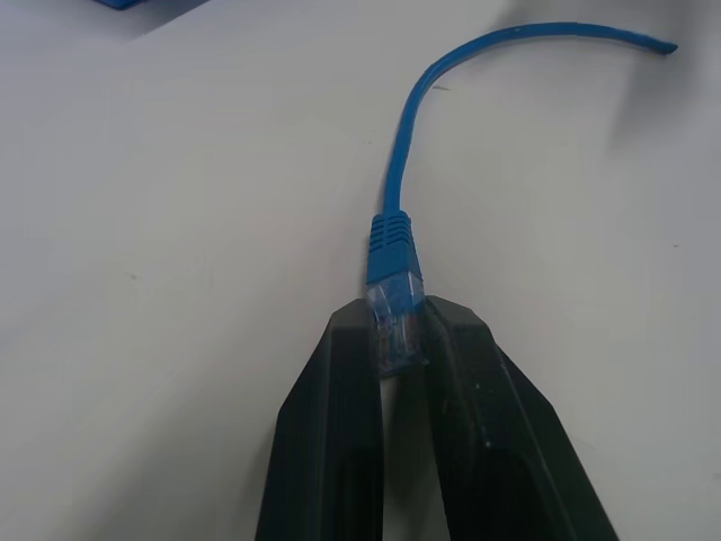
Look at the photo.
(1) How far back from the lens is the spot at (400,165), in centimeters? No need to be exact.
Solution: Roughly 13 cm from the viewpoint.
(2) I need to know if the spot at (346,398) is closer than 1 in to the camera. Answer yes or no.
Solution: No.
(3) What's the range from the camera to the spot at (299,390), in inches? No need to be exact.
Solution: It's about 3 in away.
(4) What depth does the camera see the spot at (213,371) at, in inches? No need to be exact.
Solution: Somewhere near 4 in.
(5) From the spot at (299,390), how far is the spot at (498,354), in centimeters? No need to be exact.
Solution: About 3 cm.
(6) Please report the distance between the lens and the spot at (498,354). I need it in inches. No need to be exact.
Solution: 3 in or so.
